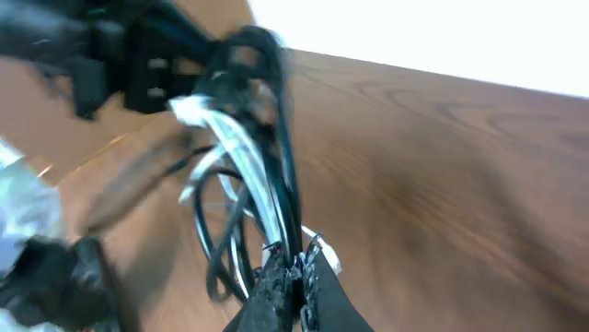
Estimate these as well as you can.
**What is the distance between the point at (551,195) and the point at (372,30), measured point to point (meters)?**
0.503 m

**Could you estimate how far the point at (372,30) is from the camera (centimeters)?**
70.4 cm

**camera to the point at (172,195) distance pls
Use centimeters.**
63.1 cm

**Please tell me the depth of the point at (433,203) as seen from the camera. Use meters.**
0.426 m

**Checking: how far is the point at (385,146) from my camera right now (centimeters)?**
53.6 cm

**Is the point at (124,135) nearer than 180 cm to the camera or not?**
Yes

